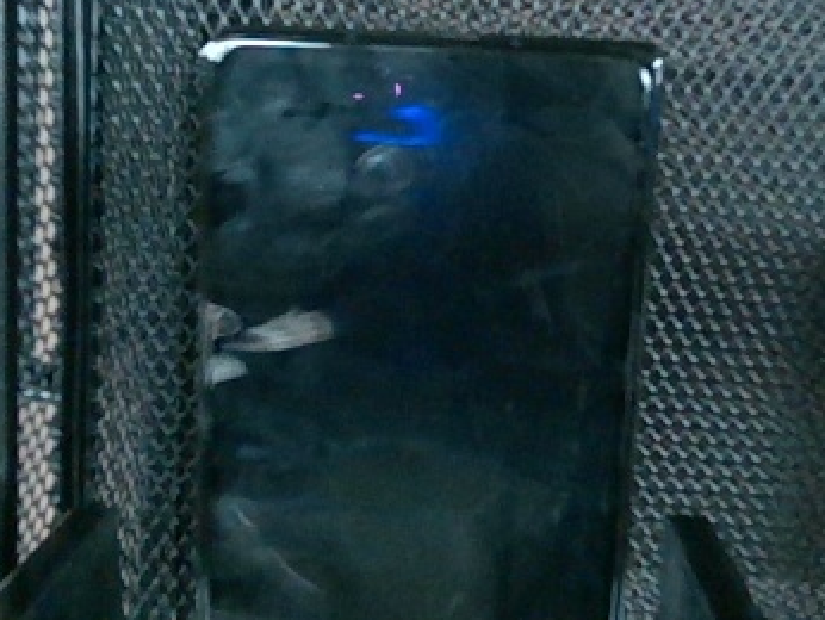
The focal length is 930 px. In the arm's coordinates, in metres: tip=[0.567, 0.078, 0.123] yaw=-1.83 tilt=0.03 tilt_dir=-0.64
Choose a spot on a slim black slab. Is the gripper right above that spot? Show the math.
Slim black slab: at (418, 413)
Going straight down, the gripper lands at: (398, 537)
Offset right in the picture ≈ 0.004 m
Offset up in the picture ≈ 0.026 m
Picture right, in the arm's axes = (cos(yaw), sin(yaw)) = (cos(-1.83), sin(-1.83)) = (-0.256, -0.967)
Picture up, in the arm's axes = (-sin(yaw), cos(yaw)) = (0.967, -0.256)
Move = offset right × picture right + offset up × picture up = 0.004 × (-0.256, -0.967) + 0.026 × (0.967, -0.256) = (0.024, -0.011) m
Goal = tip + move = (0.567, 0.078) + (0.024, -0.011) = (0.591, 0.067) m
Distance to move = √(0.024² + (-0.011)²) = 0.026 m
Lined up (within 0.02 m)? 0.026 ≥ 0.02, so no
